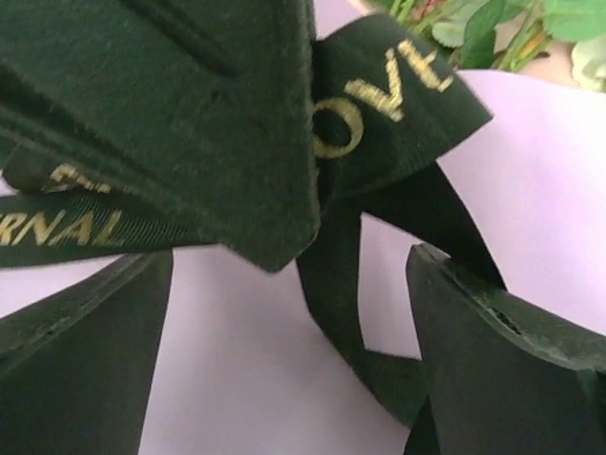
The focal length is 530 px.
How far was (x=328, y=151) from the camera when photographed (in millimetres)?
83

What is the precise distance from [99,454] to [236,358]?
9.8 cm

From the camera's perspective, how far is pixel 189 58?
2.62 inches

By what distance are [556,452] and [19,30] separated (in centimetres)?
8.5

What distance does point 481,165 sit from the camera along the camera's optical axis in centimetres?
19.8

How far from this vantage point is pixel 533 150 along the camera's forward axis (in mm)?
202

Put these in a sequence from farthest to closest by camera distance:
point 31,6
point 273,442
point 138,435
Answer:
point 273,442 → point 138,435 → point 31,6

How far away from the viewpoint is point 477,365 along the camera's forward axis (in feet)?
0.317

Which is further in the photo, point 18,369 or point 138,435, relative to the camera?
point 138,435

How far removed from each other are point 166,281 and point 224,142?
82 millimetres

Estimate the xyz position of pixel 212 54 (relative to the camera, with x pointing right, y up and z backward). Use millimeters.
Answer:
(-12, 22, -67)

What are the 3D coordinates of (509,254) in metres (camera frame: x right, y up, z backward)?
(0.078, -0.010, -0.204)

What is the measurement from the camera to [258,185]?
0.079 m

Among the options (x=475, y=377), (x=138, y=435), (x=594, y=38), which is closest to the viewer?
(x=475, y=377)

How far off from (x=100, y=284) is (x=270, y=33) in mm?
67

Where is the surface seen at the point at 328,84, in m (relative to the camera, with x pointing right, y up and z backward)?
(0.004, 0.021, -0.078)

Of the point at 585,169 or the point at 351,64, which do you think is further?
the point at 585,169

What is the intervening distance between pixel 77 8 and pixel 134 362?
3.18 inches

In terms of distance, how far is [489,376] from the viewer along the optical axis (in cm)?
9.1

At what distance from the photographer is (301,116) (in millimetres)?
74

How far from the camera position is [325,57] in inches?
3.03

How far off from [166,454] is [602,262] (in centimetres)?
17.4

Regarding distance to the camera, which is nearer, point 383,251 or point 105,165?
point 105,165
